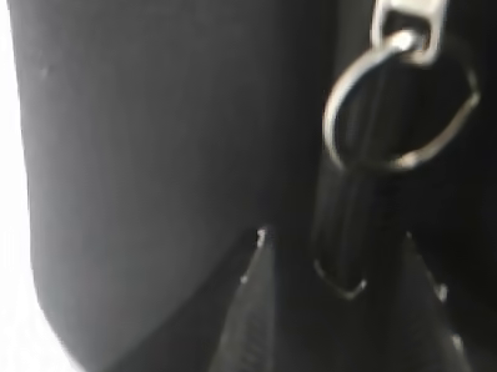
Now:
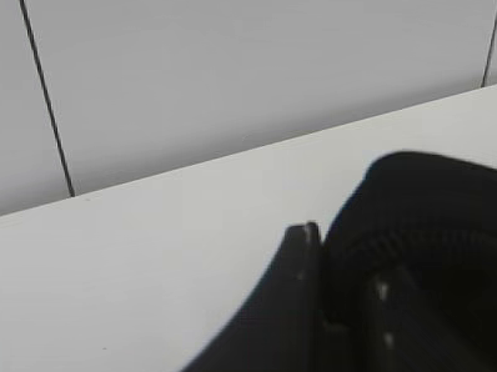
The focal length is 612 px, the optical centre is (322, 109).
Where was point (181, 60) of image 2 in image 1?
out of view
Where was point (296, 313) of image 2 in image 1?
on the gripper
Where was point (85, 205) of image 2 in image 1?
out of view
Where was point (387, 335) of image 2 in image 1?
on the gripper
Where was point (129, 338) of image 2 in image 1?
out of view
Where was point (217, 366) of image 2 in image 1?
on the gripper
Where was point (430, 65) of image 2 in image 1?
out of view
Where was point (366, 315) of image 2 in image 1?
on the gripper
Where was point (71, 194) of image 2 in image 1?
out of view
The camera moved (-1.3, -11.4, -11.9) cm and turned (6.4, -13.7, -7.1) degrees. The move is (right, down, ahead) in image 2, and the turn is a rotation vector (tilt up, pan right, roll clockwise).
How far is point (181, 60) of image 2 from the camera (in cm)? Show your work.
In image 1: out of view, so can't triangulate
Estimated depth ≈ 45.4 cm
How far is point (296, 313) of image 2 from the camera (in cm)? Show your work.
In image 1: it moves with the camera, so can't triangulate
Estimated depth ≈ 8.5 cm
